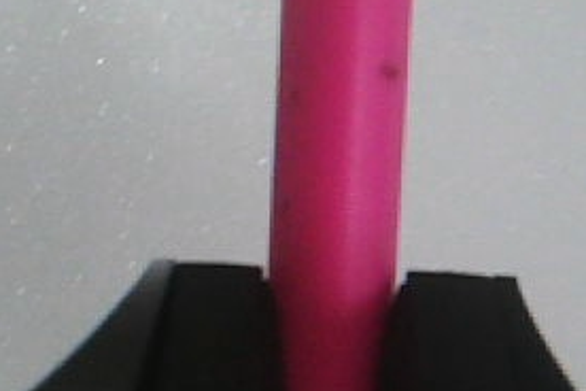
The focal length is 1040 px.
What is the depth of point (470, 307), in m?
0.107
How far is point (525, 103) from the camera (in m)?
0.222
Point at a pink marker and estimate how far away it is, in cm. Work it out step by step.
Pixel: (347, 35)
Opposite edges: (270, 230), (397, 237)
Apparent span = sqrt((397 - 270)^2 + (237 - 230)^2) = 127 px
Actual span ≈ 1.4 cm
Depth = focal length * actual span / apparent span = 1040 * 1.4 / 127 = 11.5 cm
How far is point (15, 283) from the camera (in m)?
0.204
